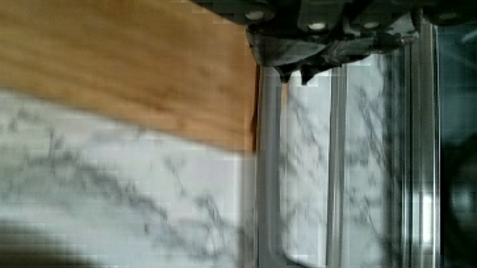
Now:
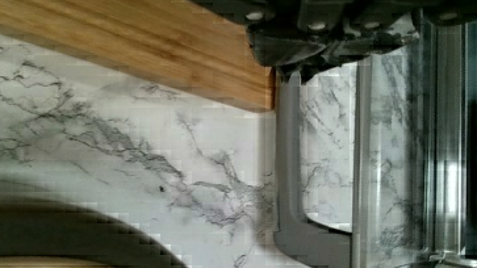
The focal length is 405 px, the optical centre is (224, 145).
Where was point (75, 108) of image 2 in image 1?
[66, 154]
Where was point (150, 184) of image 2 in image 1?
[135, 223]
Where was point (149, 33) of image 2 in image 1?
[136, 84]
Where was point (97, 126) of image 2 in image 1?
[87, 171]
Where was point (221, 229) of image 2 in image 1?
[202, 263]
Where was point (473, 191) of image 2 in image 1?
[447, 227]
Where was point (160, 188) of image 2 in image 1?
[145, 226]
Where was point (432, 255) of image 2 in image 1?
out of view
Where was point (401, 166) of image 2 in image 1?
[379, 204]
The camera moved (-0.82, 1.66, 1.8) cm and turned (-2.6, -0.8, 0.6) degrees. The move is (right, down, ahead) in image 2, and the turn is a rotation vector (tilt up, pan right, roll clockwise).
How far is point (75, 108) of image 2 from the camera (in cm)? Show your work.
Match in image 1: (66, 154)
Lens distortion: small
Corrected for the turn = (66, 154) rotated by (2.6, 0.8, -0.6) degrees = (72, 137)
Disparity in y = 137 − 108 = 29 px
Pixels from centre = 137 − 145 = -8 px
Depth = (focal length × move down − pixels from centre × move ahead) ÷ disparity = (405 × 1.66 − (-8) × 1.8) ÷ 29 = (672.3 − (-14.4)) ÷ 29 = 686.7 ÷ 29 = 23.7 cm
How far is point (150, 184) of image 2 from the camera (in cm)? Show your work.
Match in image 1: (135, 223)
Lens distortion: small
Corrected for the turn = (135, 223) rotated by (2.6, 0.8, -0.6) degrees = (142, 205)
Disparity in y = 205 − 184 = 21 px
Pixels from centre = 205 − 145 = 60 px
Depth = (focal length × move down − pixels from centre × move ahead) ÷ disparity = (405 × 1.66 − 60 × 1.8) ÷ 21 = (672.3 − 108) ÷ 21 = 564.3 ÷ 21 = 26.9 cm
